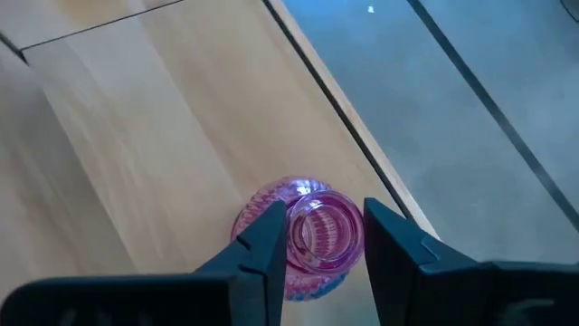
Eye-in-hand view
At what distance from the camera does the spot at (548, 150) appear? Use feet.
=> Around 5.1 ft.
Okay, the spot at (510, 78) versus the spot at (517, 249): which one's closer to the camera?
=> The spot at (517, 249).
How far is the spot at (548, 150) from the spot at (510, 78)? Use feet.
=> Around 1.4 ft.
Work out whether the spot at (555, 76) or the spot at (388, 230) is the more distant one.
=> The spot at (555, 76).
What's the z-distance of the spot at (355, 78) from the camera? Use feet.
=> Around 4.5 ft.
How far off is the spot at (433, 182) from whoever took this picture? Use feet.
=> Around 4.3 ft.
